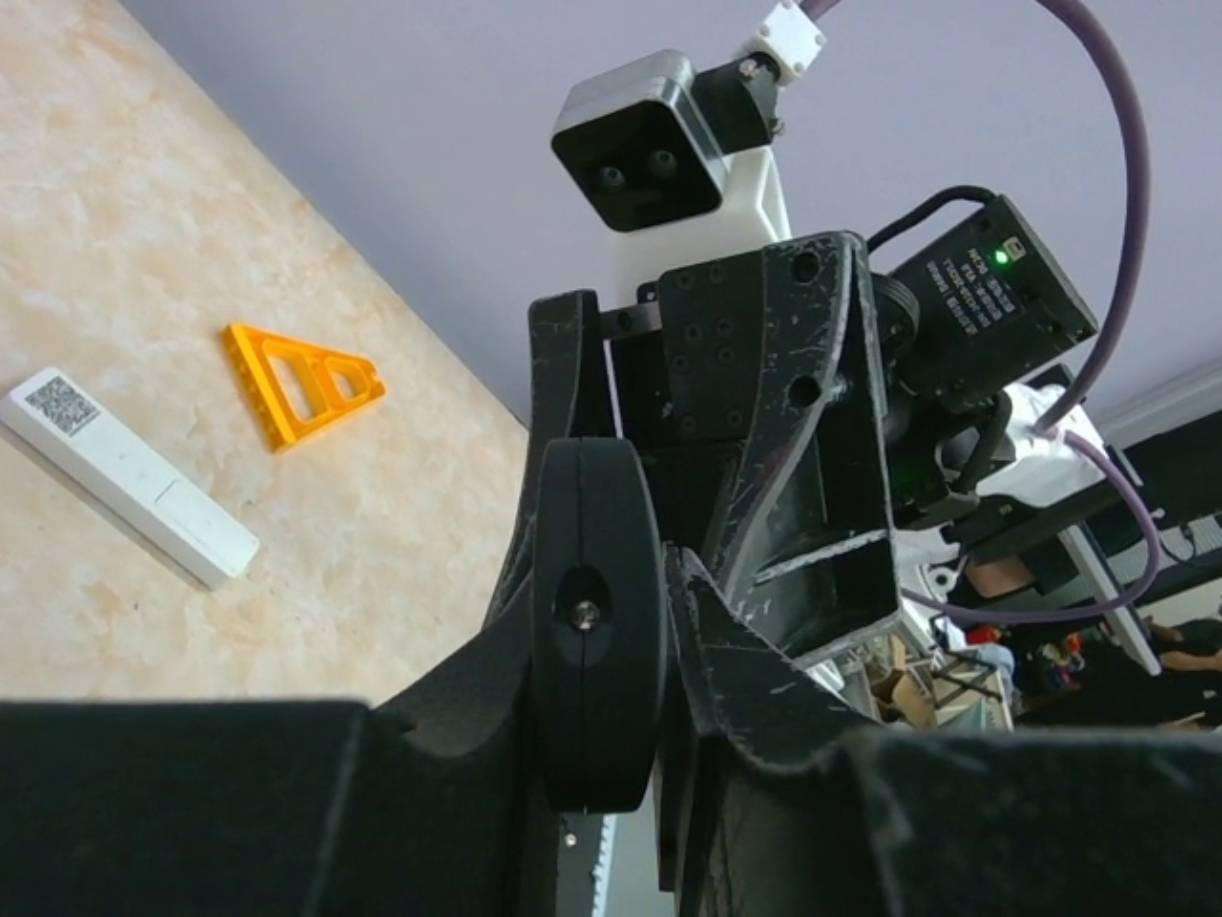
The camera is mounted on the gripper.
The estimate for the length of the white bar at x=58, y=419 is 14.9 centimeters.
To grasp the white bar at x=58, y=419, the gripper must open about 3.7 centimeters.
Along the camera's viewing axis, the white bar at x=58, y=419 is 43.3 centimeters out.
